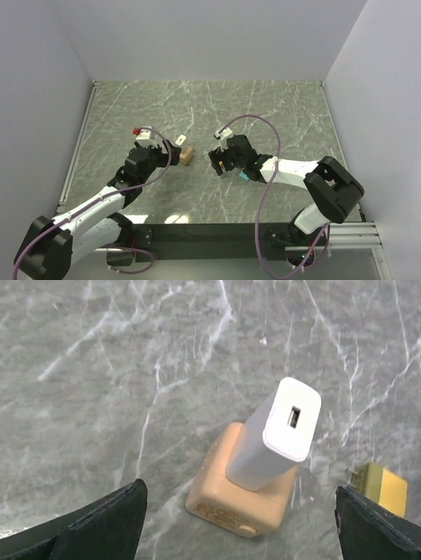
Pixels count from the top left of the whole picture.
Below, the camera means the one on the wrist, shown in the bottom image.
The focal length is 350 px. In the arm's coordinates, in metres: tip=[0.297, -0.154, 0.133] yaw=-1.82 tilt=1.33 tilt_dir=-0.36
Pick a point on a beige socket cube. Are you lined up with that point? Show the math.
Beige socket cube: pixel (240, 494)
Where the gripper would land if lowered vertically: (176, 538)
Gap right in the image ≈ 0.024 m
Gap up in the image ≈ 0.020 m
Image right, in the arm's axes = (cos(yaw), sin(yaw)) = (cos(-1.82), sin(-1.82)) = (-0.247, -0.969)
Image up, in the arm's axes = (-sin(yaw), cos(yaw)) = (0.969, -0.247)
Move = gap right × image right + gap up × image up = 0.024 × (-0.247, -0.969) + 0.020 × (0.969, -0.247) = (0.013, -0.028) m
Goal = tip + move = (0.297, -0.154) + (0.013, -0.028) = (0.310, -0.182) m
Distance to move = √(0.013² + (-0.028)²) = 0.031 m
Lined up (within 0.02 m)? 0.031 ≥ 0.02, so no
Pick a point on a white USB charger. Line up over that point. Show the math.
White USB charger: pixel (278, 435)
Where the gripper would land if lowered vertically: (176, 538)
Gap right in the image ≈ 0.020 m
Gap up in the image ≈ 0.033 m
Image right, in the arm's axes = (cos(yaw), sin(yaw)) = (cos(-1.82), sin(-1.82)) = (-0.247, -0.969)
Image up, in the arm's axes = (-sin(yaw), cos(yaw)) = (0.969, -0.247)
Move = gap right × image right + gap up × image up = 0.020 × (-0.247, -0.969) + 0.033 × (0.969, -0.247) = (0.027, -0.028) m
Goal = tip + move = (0.297, -0.154) + (0.027, -0.028) = (0.324, -0.182) m
Distance to move = √(0.027² + (-0.028)²) = 0.039 m
Lined up already (within 0.02 m)? 0.039 ≥ 0.02, so no
